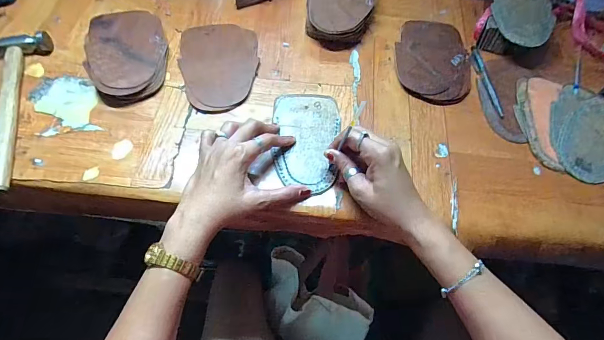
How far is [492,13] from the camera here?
1.820 ft

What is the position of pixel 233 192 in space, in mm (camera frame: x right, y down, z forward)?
(-71, 23, 365)

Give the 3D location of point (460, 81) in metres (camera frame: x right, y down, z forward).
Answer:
(0.231, -0.130, 0.511)

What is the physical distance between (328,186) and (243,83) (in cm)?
19.5

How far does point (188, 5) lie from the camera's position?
0.581 metres

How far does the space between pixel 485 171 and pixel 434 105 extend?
11.6 cm

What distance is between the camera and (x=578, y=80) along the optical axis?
52.7cm

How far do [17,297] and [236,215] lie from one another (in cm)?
102.9

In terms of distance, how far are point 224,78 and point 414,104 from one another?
0.881 ft

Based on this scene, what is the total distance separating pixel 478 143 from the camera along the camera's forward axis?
459mm

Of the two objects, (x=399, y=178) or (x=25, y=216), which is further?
(x=25, y=216)

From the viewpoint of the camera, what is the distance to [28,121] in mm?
437

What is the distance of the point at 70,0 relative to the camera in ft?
1.855

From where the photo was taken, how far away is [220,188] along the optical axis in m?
0.362

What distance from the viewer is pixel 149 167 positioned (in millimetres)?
419

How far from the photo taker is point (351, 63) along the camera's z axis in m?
0.530

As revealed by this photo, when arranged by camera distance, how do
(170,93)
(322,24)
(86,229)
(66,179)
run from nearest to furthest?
(66,179) < (170,93) < (322,24) < (86,229)

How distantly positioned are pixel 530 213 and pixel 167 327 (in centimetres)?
41.7

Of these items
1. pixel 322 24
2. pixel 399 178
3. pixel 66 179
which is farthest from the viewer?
pixel 322 24

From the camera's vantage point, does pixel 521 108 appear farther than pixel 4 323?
No

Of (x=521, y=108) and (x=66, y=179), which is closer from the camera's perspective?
(x=66, y=179)

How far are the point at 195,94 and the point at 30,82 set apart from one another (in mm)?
221

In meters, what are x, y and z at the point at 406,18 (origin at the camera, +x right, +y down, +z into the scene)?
(0.179, -0.258, 0.597)
